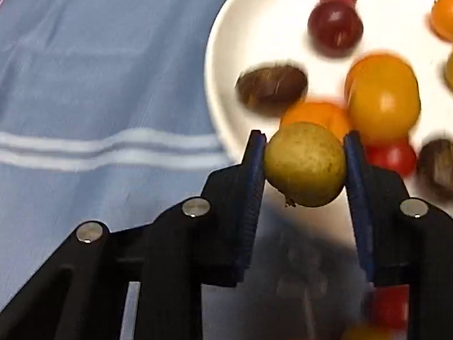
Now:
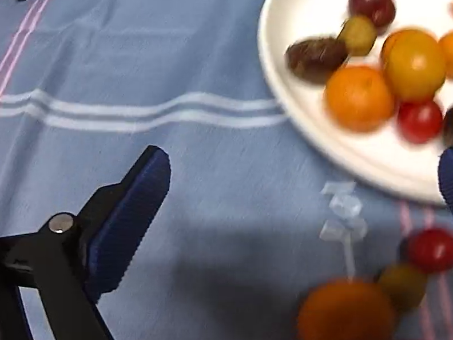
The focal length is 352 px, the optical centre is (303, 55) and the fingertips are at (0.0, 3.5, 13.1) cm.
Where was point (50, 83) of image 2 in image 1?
out of view
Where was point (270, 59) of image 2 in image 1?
[219, 89]
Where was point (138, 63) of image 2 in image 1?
[81, 90]
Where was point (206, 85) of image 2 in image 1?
[151, 118]
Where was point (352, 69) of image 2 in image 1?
[311, 105]
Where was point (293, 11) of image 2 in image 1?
[247, 30]
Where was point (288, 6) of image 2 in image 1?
[242, 23]
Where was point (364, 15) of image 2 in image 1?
[326, 37]
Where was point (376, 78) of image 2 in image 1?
[339, 116]
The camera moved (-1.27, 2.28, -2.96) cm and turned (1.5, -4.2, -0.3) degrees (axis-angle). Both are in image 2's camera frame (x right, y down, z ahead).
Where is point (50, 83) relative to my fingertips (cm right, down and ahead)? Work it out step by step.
In image 1: out of view, so can't triangulate
Depth ≈ 22.0 cm
Right of the camera ≈ -19.5 cm
Down from the camera ≈ 2.2 cm
From the fingertips = (right, down, depth) - fingertips = (-19.5, 2.2, 22.0) - (0.0, 3.5, 13.1) = (-19.5, -1.3, 8.9) cm
Between the fingers? no
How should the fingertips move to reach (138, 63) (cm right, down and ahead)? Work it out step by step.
In image 1: (81, 90)
Lens distortion: too large to triangulate
Depth ≈ 24.9 cm
Right of the camera ≈ -12.6 cm
Down from the camera ≈ 0.7 cm
From the fingertips = (right, down, depth) - fingertips = (-12.6, 0.7, 24.9) - (0.0, 3.5, 13.1) = (-12.6, -2.8, 11.8) cm
Between the fingers? no
